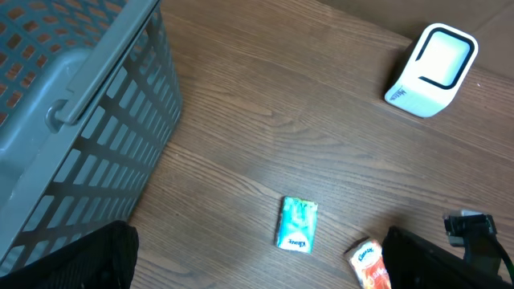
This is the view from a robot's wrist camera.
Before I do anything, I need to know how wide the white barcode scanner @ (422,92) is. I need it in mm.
91

